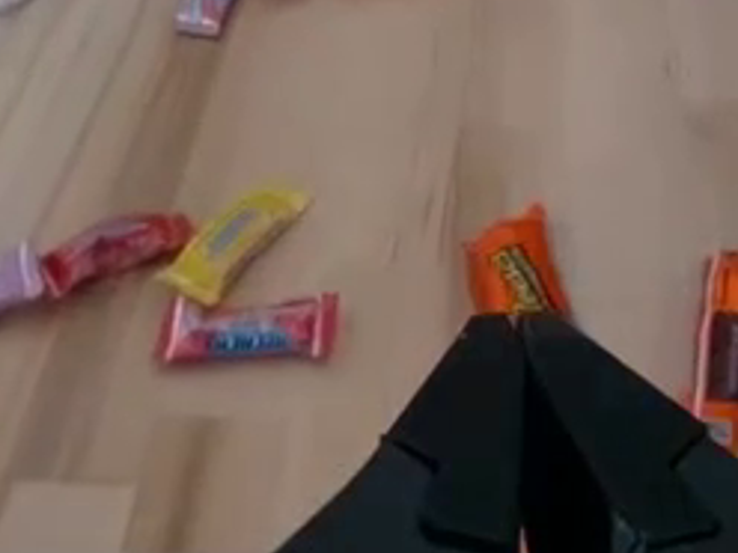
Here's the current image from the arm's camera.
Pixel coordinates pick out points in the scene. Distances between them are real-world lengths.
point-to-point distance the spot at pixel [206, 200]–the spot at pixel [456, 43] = 5 inches.
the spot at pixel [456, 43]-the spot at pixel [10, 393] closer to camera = The spot at pixel [10, 393].
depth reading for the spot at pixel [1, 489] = 13 inches.
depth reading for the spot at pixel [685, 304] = 13 inches.
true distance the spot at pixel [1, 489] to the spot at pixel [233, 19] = 9 inches.
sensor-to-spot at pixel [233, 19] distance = 18 inches.
